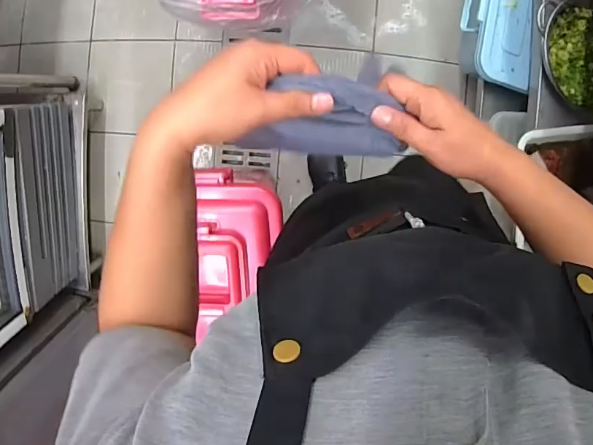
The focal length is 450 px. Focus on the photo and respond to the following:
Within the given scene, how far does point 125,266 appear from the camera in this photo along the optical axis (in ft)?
1.15

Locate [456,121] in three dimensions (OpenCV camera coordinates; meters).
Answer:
(0.138, -0.086, 0.362)

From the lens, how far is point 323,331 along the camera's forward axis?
0.25 m

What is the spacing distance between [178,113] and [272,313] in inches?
6.14

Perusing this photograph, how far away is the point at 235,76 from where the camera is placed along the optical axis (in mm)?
309

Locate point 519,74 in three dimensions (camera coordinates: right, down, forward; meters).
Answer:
(0.484, -0.316, 0.851)

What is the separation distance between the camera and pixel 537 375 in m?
0.20

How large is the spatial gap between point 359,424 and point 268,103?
0.23 meters

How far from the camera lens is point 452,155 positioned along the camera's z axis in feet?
1.18

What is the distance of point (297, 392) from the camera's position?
224 millimetres

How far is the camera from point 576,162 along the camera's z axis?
798mm

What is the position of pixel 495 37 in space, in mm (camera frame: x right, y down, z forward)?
(427, -391, 834)

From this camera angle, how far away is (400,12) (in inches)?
47.49

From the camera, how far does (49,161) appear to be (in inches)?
41.07

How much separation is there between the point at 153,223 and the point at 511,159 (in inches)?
12.02

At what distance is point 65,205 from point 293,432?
1.15 m
